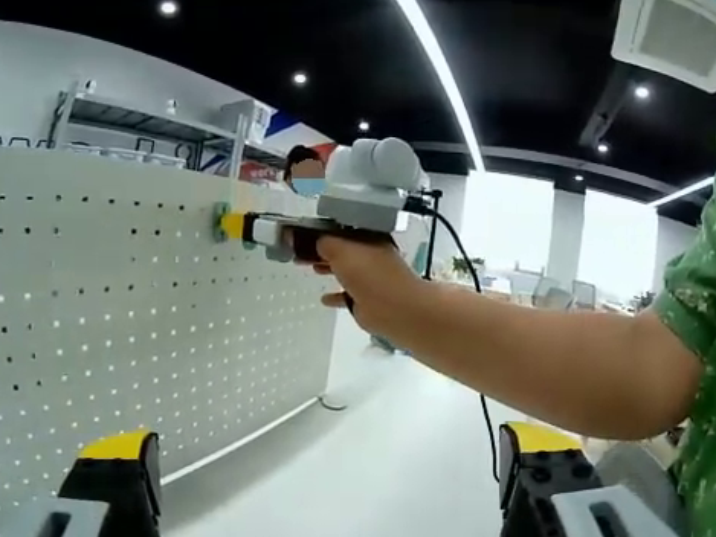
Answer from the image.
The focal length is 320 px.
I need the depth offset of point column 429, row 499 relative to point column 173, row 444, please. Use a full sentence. The front-to-back separation from point column 173, row 444 back to point column 429, row 499 is 2.1 in.
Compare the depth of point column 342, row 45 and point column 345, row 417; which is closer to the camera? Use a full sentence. In this photo, of point column 342, row 45 and point column 345, row 417, the one closer to the camera is point column 345, row 417.
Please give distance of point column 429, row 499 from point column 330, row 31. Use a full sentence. The actual distance between point column 429, row 499 and point column 330, row 31 is close to 127.3 in.
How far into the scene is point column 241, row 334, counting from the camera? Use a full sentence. The distance between the lens and point column 241, row 334 is 15.2 in.
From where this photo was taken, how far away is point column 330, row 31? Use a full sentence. The camera is separated from point column 330, row 31 by 93.7 in.
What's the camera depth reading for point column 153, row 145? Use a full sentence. The distance from the camera to point column 153, row 145 comes out to 89.7 in.
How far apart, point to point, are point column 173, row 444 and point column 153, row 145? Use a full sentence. The distance separating point column 173, row 444 and point column 153, row 145 is roughly 112.0 in.
